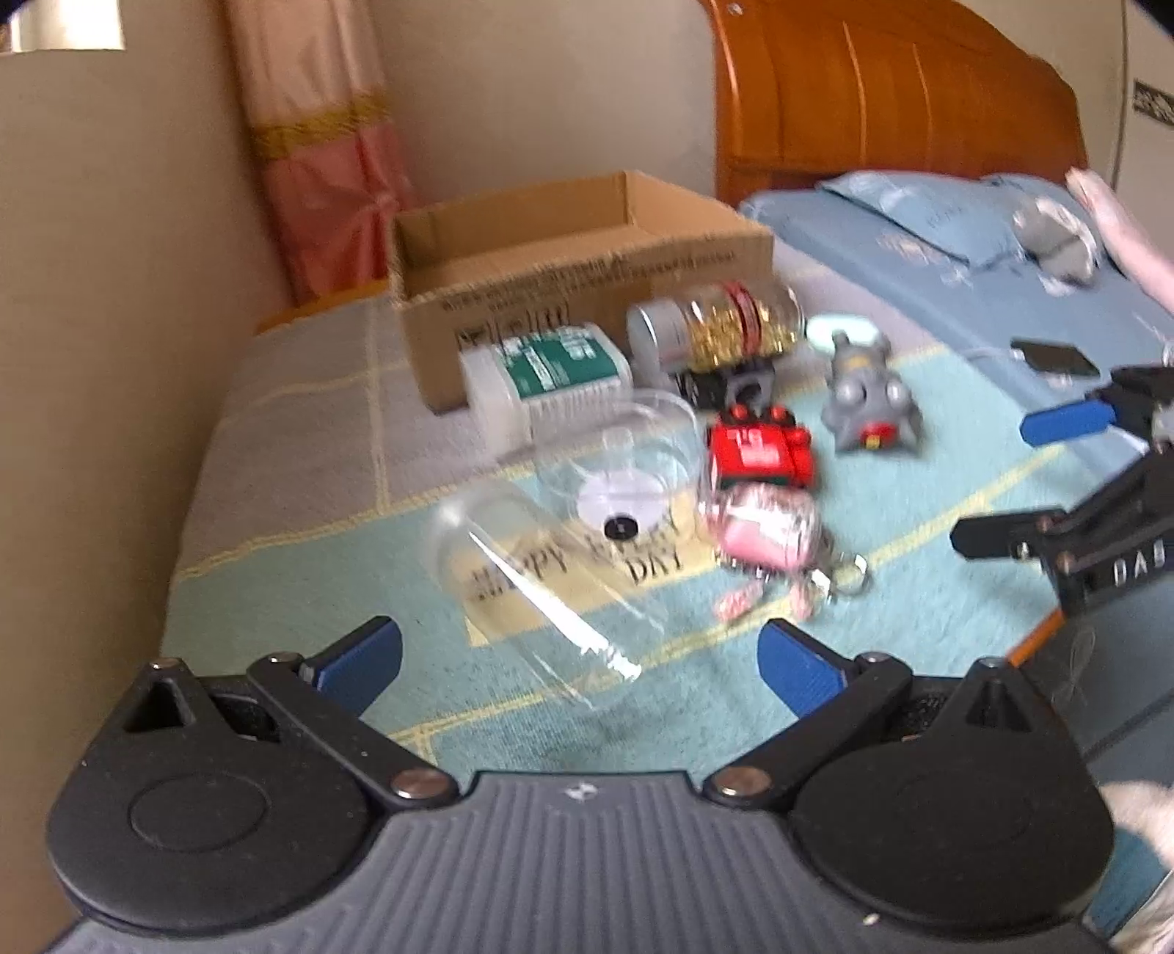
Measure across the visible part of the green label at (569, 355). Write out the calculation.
True size: about 5.4 cm
Endpoints: (507, 371), (603, 347)
Size in the image = sqrt((603 - 507)^2 + (371 - 347)^2) = 99 px
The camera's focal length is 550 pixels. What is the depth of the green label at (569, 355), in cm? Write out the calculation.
Depth = focal length * true size / size in the image = 550 * 5.4 / 99 = 30.0 cm
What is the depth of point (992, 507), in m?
0.239
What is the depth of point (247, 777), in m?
0.053
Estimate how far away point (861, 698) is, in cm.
7.7
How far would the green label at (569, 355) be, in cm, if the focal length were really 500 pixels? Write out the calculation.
Depth = focal length * true size / size in the image = 500 * 5.4 / 99 = 27.3 cm
